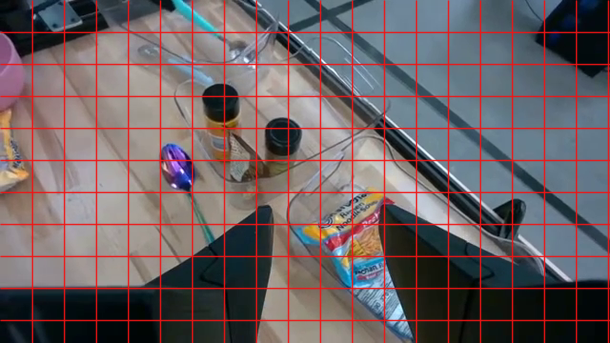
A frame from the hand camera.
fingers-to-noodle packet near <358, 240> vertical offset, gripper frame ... 148 mm down
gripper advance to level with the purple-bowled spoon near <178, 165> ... 301 mm
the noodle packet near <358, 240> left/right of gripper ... Right
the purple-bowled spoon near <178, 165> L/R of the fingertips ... Left
